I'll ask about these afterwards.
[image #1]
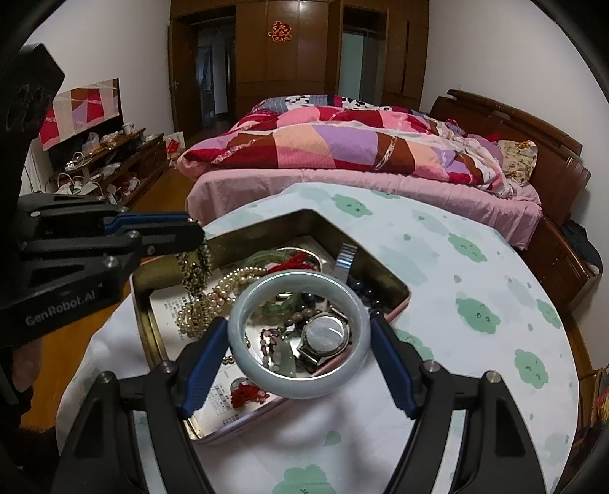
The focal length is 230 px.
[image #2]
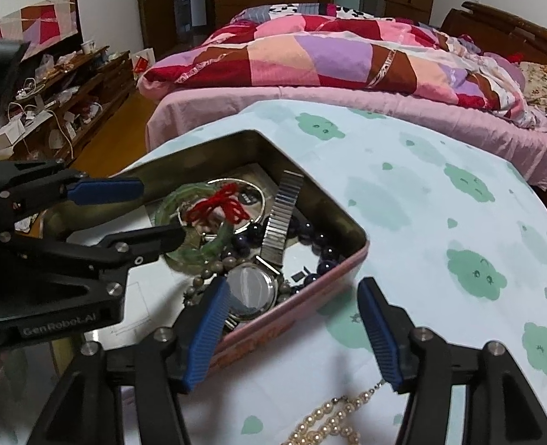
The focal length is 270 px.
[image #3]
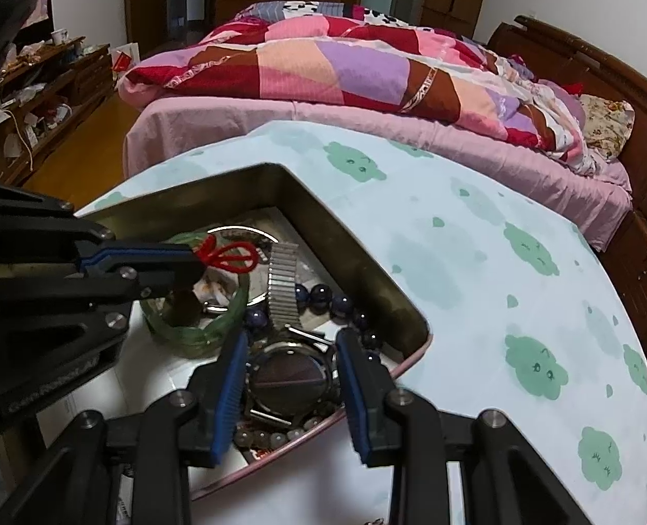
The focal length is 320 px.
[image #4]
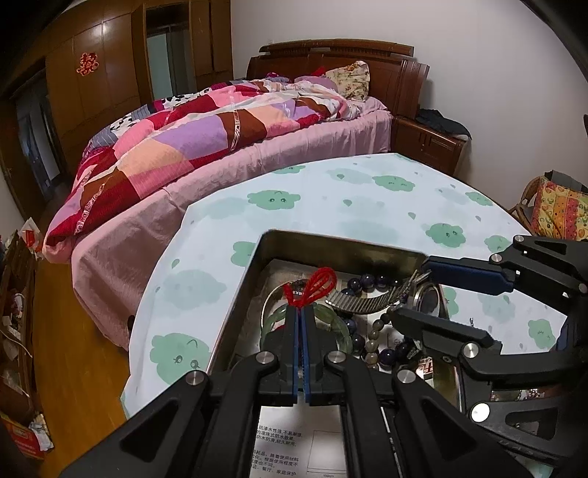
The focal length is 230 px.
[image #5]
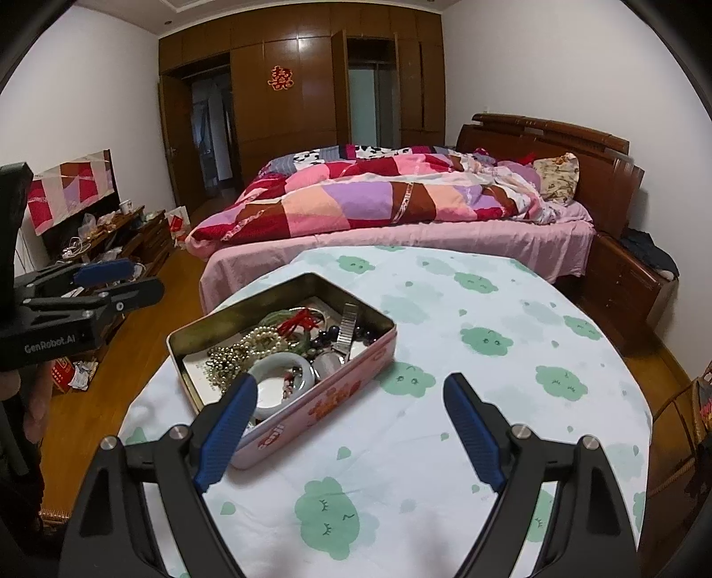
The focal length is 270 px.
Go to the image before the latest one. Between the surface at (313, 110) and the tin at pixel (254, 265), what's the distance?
It's about 112.5 cm.
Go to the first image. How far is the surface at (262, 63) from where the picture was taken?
The depth is 215.0 cm.
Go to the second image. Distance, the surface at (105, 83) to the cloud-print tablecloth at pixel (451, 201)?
~212.3 cm
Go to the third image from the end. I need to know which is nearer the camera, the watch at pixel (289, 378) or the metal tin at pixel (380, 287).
The watch, by the look of it.
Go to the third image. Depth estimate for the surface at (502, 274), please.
23.0 cm, roughly.
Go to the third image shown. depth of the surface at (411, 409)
Depth: 7.4 cm.
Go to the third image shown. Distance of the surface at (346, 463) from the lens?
Its depth is about 13.2 cm.
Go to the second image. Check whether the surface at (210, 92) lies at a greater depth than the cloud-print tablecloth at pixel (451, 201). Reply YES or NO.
YES
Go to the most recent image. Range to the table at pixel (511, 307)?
Depth: 32.3 cm.
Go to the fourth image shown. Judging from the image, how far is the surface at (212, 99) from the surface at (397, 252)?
Just about 113.4 cm.
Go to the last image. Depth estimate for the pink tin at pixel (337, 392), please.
I'd estimate 22.2 cm.
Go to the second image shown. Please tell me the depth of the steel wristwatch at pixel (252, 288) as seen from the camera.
Maybe 14.8 cm.
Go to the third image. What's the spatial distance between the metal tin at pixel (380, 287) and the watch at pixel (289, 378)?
approx 6.8 cm
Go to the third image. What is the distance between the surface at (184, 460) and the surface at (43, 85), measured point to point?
Estimated: 189.3 cm.
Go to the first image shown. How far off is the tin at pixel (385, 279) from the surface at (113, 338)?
25.7 cm or so.
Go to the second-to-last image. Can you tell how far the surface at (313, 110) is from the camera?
Its depth is about 100.2 cm.
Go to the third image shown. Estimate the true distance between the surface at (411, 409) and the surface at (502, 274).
Somewhere around 20.1 cm.
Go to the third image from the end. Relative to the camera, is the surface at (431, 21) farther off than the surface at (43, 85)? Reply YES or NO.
YES
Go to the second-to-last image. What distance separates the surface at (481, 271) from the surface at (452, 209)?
Somewhere around 24.9 cm.
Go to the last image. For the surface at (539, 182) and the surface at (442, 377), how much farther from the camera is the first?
94.2 cm more distance.
